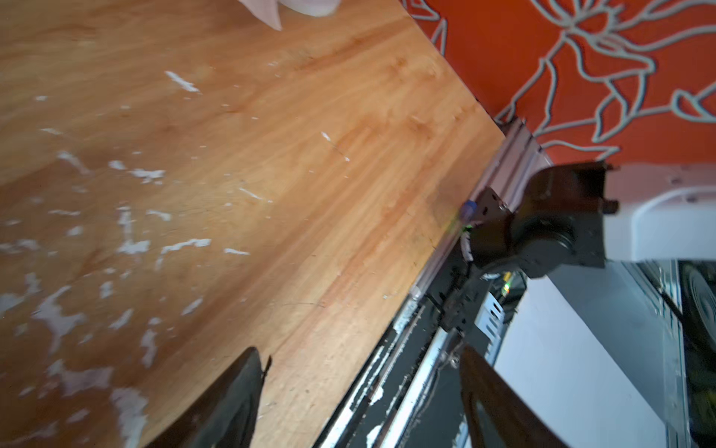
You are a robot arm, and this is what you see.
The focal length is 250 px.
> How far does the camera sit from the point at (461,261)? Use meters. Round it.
Roughly 0.32 m.
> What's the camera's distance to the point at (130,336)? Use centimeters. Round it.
Roughly 17 cm.
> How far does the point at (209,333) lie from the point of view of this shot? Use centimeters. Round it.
Roughly 19 cm.
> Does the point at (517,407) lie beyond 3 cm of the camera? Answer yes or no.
Yes.
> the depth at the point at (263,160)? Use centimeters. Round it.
Roughly 25 cm.
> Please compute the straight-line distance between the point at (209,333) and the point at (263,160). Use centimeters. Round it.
Roughly 15 cm.
